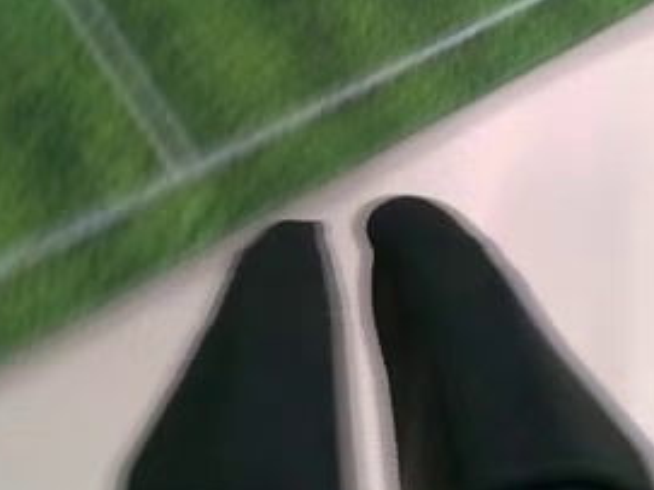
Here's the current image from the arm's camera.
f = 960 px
Give me the range from the camera to pixel column 370, row 1. I need it in inches. Digits only. 7.2
Give me the range from the camera to pixel column 319, row 179. I need it in inches. Digits only. 6.5
Give me the range from the camera to pixel column 440, row 172. I need it in inches. Digits only. 6.7
Give me the range from the camera to pixel column 616, row 175. I need it in inches. Digits only. 6.9
Give me the range from the camera to pixel column 488, row 18. I need it in inches. Digits only. 7.2
Give me the range from the camera to pixel column 425, row 300. I need it in inches. Digits only. 3.0
